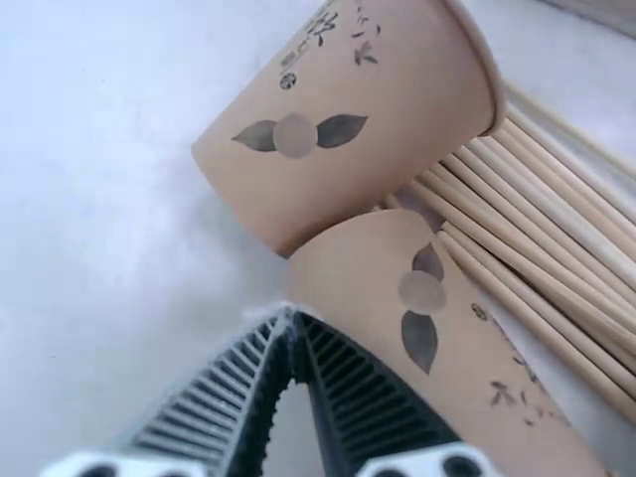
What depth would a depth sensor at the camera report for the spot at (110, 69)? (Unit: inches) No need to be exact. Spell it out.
eight inches
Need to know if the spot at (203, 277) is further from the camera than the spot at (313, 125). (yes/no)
yes
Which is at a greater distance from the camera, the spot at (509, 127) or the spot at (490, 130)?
the spot at (509, 127)
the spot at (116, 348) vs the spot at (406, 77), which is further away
the spot at (116, 348)
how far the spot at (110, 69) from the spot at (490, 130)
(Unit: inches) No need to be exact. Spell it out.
six inches
